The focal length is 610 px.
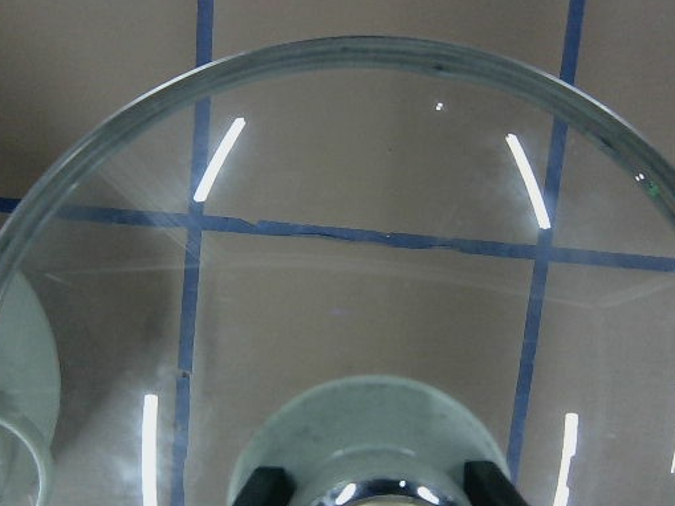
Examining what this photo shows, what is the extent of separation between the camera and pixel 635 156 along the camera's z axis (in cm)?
18.2

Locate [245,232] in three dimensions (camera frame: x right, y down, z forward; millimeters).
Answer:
(-61, -14, 410)

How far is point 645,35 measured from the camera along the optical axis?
15.53 inches

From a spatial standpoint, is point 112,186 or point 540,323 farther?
point 540,323

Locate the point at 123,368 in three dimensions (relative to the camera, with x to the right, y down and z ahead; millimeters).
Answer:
(-147, 80, 419)

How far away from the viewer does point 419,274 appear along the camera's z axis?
417 mm

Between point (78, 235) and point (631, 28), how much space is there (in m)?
0.376

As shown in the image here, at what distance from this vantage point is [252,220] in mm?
409

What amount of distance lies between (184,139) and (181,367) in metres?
0.155

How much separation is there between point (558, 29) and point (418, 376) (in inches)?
9.69

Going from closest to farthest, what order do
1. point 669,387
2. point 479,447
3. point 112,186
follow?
point 479,447 → point 112,186 → point 669,387

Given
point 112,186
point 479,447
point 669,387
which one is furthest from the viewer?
point 669,387

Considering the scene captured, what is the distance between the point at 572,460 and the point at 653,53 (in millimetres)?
282

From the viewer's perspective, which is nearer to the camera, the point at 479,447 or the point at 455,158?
the point at 479,447

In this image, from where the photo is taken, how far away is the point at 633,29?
1.292 feet

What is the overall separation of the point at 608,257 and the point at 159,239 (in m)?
0.303

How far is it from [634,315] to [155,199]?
1.091 ft

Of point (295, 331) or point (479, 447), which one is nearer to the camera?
point (479, 447)

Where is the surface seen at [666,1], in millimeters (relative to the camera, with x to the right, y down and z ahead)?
(208, -159, 392)

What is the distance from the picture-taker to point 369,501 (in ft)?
0.397

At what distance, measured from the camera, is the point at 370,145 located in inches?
15.92

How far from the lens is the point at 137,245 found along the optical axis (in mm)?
407

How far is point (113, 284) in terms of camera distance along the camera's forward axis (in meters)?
0.410
